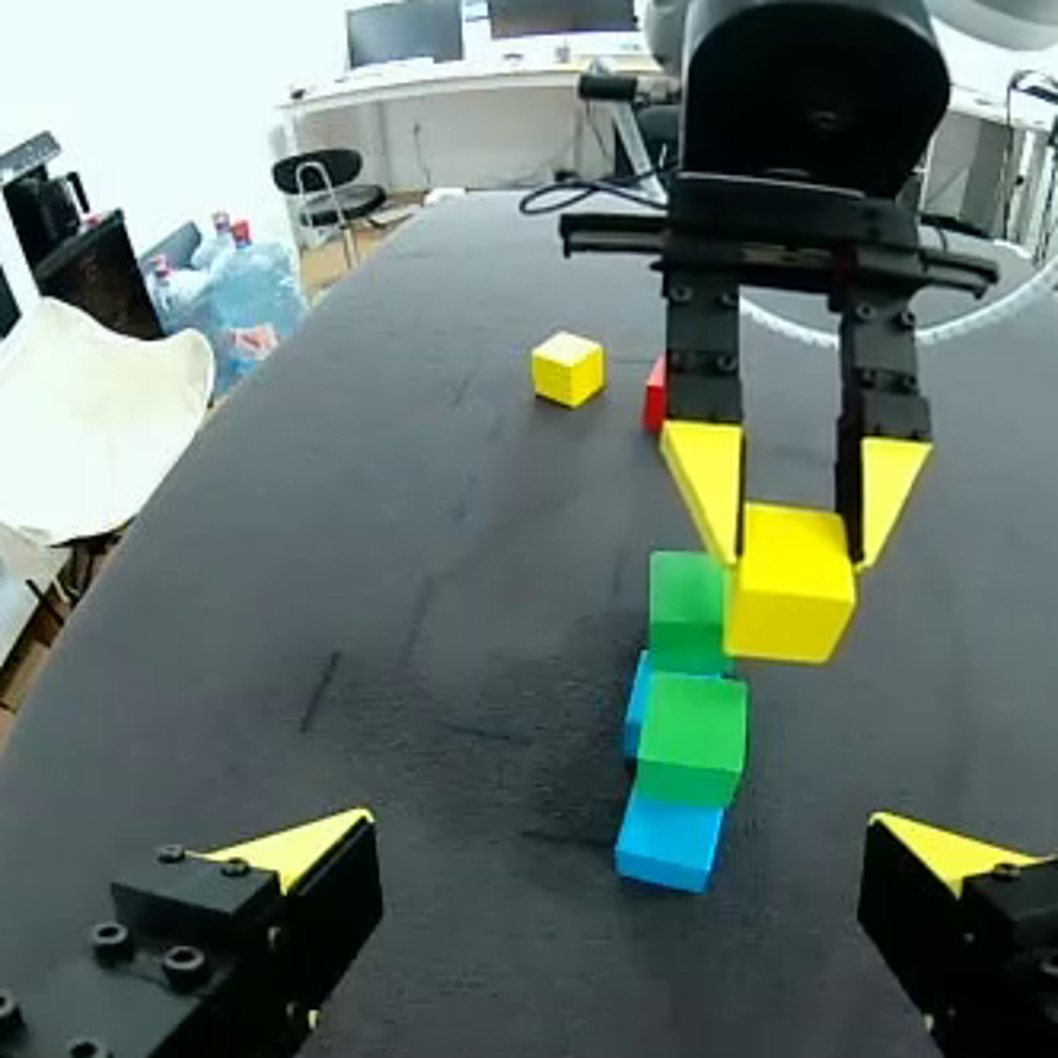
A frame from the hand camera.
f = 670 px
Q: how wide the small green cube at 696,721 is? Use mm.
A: Just about 31 millimeters.
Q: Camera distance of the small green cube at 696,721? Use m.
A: Approximately 0.194 meters.
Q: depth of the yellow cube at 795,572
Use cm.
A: Maybe 17.1 centimeters.
